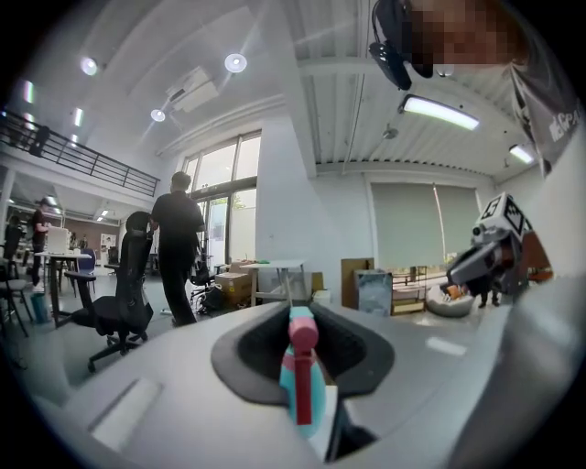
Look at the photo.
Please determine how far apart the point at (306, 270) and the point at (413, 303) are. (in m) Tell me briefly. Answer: approx 2.17 meters
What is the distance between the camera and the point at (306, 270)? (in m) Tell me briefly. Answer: Close to 2.57 meters.
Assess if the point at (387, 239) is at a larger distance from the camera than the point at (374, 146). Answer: yes
